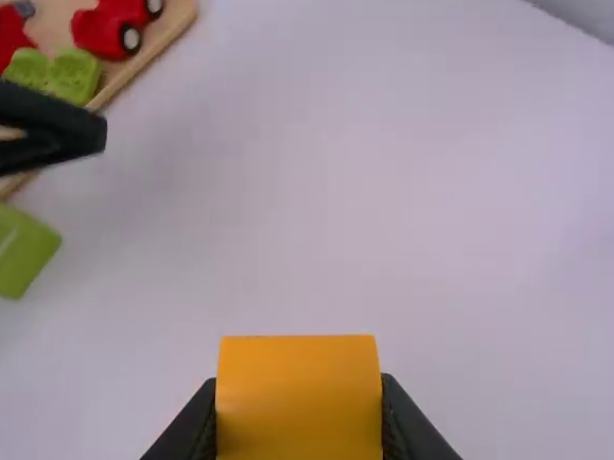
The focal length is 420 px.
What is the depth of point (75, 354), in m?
0.302
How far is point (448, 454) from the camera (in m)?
0.061
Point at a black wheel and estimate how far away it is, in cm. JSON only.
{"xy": [129, 35], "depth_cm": 38.5}
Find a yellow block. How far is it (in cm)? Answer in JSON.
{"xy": [299, 396], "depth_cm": 8.1}
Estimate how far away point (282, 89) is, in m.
0.357
